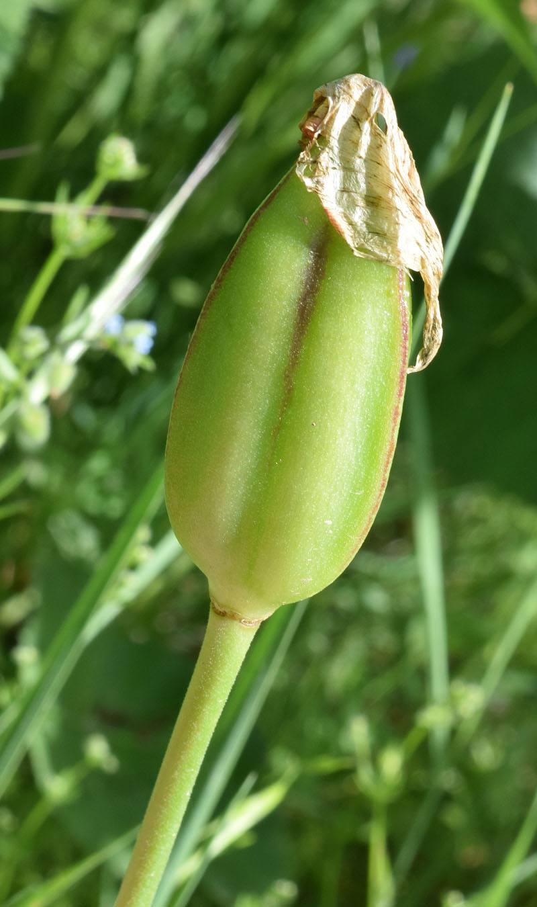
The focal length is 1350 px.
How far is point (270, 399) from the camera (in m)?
0.11
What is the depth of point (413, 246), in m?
0.11
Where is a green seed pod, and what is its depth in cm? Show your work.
Position in the image: (297, 375)
Opposite edges: (243, 621), (360, 76)
Size in the image = √((360 - 243)² + (621 - 76)²) = 557 px
Actual size ≈ 4.4 cm
Distance from the camera = focal length × actual size / size in the image = 1350 × 4.4 / 557 = 10.7 cm
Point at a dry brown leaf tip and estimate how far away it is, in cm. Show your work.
Position in the image: (372, 188)
Opposite edges: (329, 84), (437, 349)
Size in the image = √((437 - 329)² + (349 - 84)²) = 286 px
Actual size ≈ 2.3 cm
Distance from the camera = focal length × actual size / size in the image = 1350 × 2.3 / 286 = 10.9 cm
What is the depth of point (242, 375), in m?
0.11
